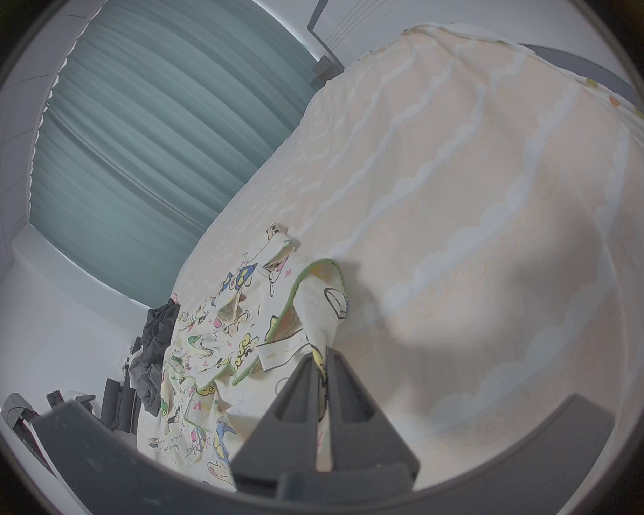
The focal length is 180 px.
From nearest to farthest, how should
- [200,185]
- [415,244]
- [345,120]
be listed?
1. [415,244]
2. [345,120]
3. [200,185]

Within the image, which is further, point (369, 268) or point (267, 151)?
point (267, 151)

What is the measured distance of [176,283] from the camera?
112.9 cm

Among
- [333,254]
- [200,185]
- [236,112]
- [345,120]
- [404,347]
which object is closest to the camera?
[404,347]

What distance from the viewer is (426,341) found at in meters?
0.089

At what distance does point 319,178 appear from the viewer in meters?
0.273

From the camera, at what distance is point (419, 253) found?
0.120m

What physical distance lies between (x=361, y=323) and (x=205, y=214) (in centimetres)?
178.8

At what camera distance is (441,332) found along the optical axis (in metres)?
0.085

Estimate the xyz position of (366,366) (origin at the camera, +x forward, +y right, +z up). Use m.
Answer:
(0.104, 0.029, -0.070)

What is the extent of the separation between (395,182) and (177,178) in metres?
1.743

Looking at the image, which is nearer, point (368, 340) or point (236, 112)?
point (368, 340)

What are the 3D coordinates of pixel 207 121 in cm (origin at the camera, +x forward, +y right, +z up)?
(100.8, -85.6, 102.5)

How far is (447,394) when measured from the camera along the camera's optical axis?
2.56 inches

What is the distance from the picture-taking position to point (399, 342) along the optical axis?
0.328ft

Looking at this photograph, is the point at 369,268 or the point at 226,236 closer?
the point at 369,268

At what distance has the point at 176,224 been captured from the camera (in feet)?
4.630

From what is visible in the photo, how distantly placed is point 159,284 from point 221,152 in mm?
1799

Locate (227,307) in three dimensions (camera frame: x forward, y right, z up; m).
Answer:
(0.221, -0.127, -0.067)

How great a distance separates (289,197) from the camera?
1.067 ft

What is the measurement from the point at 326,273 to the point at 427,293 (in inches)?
2.79

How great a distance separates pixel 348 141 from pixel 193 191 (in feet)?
5.278

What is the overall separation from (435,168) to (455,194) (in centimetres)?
3.6
